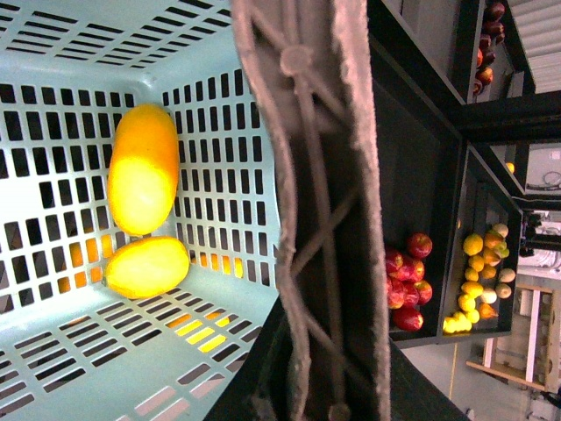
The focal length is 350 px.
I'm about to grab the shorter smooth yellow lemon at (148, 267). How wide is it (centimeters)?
5.1
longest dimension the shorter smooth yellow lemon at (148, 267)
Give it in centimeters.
7.3
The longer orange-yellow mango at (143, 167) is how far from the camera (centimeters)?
27.5
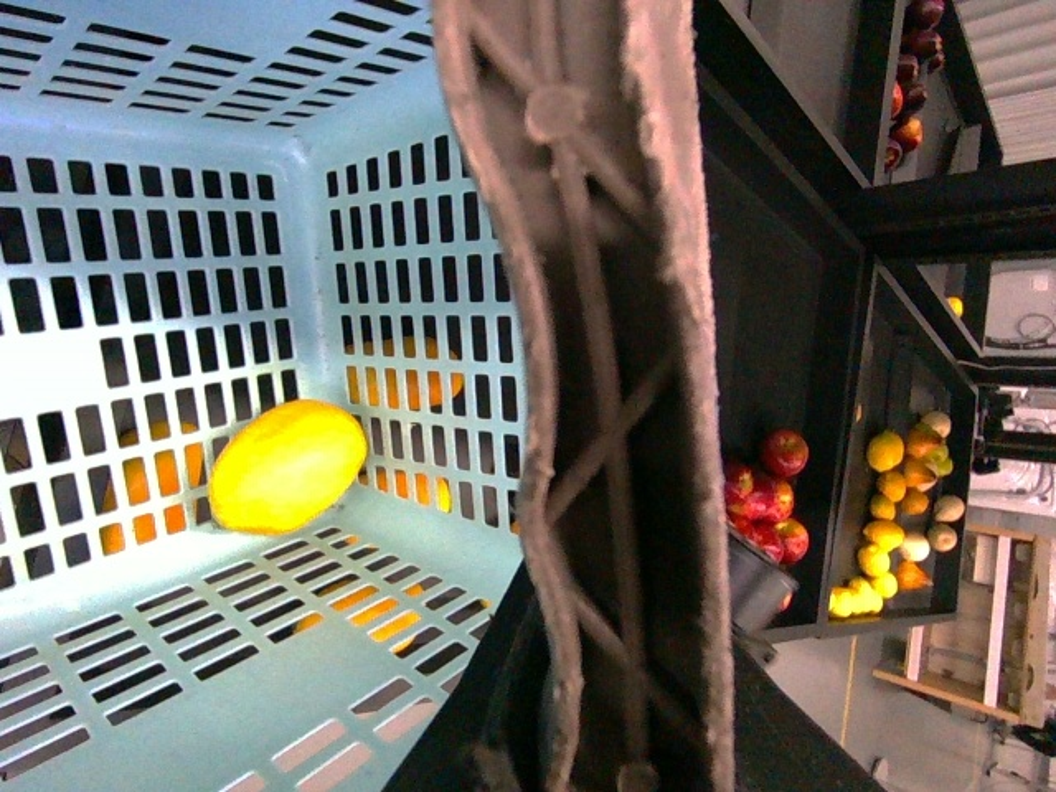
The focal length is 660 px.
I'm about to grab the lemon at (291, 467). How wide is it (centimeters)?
5.6
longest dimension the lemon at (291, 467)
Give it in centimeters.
8.1
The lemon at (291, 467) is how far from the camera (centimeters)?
30.7
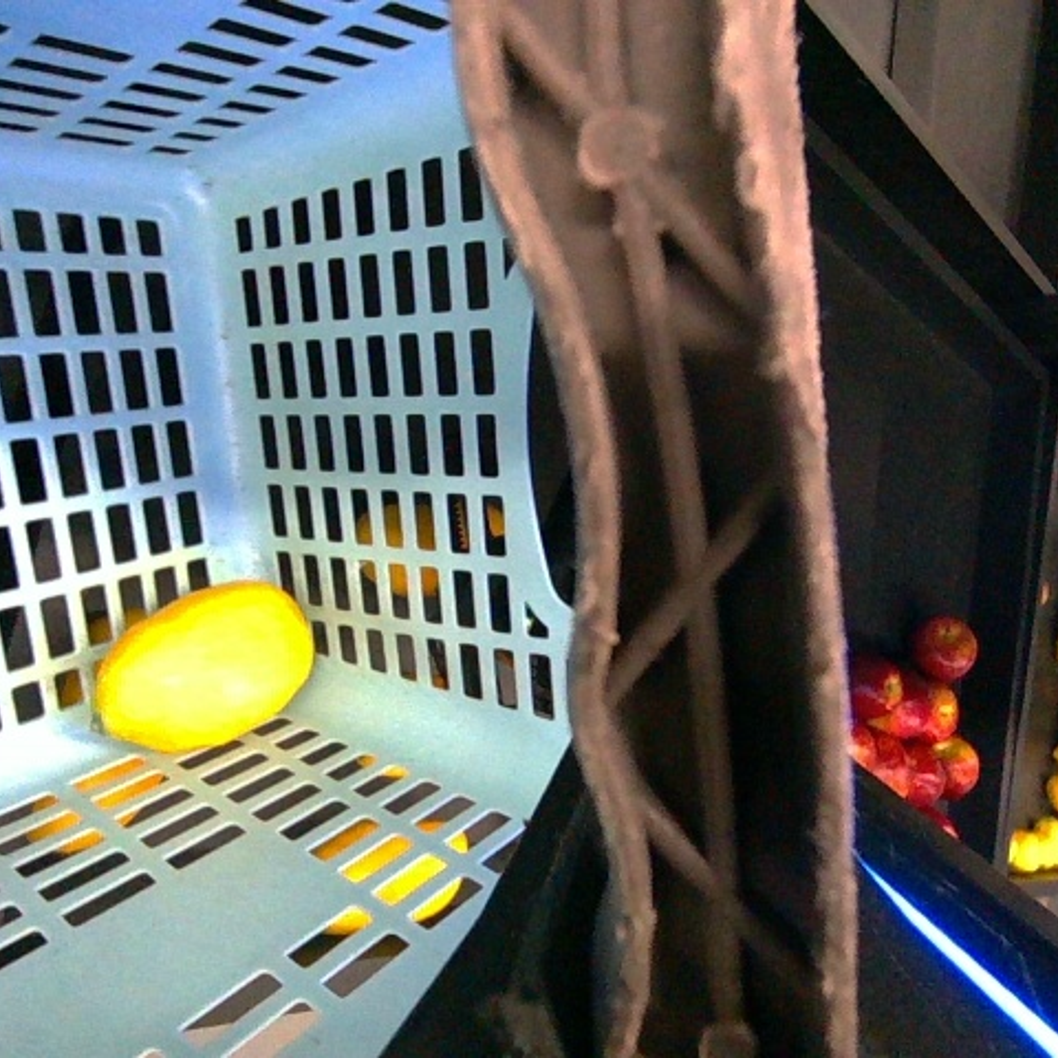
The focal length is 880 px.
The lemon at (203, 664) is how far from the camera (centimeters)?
30.9
